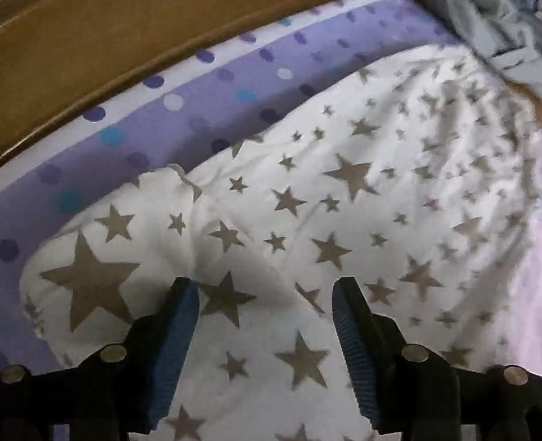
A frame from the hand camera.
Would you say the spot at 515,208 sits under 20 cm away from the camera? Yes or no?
No

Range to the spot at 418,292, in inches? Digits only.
7.4

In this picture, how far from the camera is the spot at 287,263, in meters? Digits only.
0.168

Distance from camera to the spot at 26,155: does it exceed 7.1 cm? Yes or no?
Yes

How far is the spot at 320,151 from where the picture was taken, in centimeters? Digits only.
20.0

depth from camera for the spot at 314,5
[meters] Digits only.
0.306

